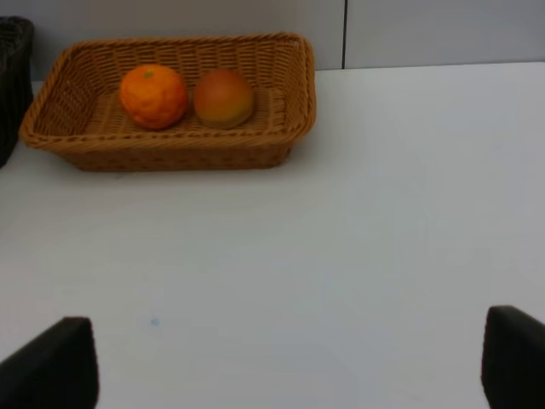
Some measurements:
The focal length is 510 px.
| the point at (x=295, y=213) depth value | 52 centimetres |
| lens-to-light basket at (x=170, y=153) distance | 53 centimetres |
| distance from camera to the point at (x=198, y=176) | 56 centimetres |
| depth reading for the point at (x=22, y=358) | 10 centimetres |
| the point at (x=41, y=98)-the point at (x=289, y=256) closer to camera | The point at (x=289, y=256) |
